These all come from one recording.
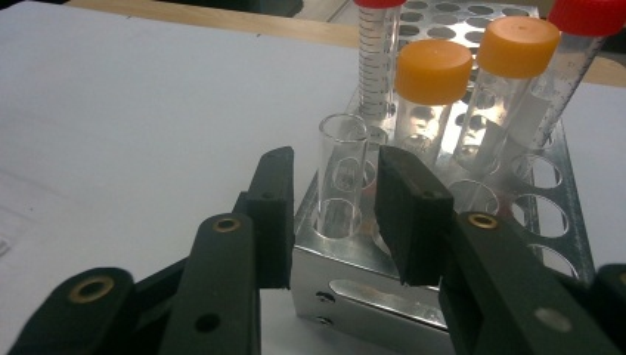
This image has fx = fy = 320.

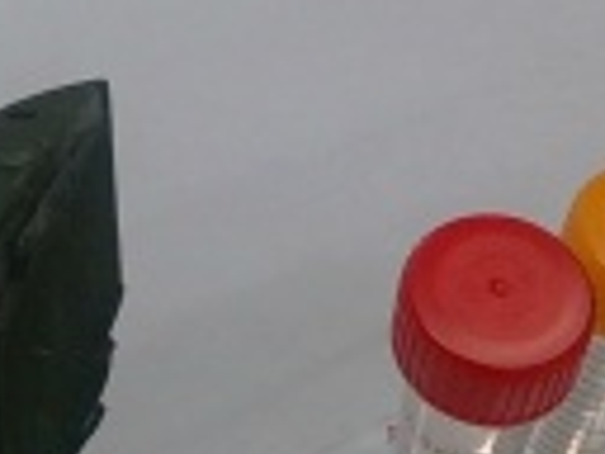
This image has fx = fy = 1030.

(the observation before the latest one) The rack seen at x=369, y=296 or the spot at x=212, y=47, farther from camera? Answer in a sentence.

The spot at x=212, y=47 is farther.

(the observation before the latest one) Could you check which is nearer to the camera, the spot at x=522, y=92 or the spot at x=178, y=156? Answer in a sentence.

The spot at x=522, y=92 is closest.

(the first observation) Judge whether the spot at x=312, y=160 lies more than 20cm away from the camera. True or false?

true

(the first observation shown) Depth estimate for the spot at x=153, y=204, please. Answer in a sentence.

It's about 22.0cm away.

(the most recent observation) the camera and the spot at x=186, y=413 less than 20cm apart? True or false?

false

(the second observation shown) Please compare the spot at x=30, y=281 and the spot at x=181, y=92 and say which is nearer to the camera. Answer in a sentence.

That would be the spot at x=30, y=281.

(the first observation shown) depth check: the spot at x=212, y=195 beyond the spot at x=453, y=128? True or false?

true

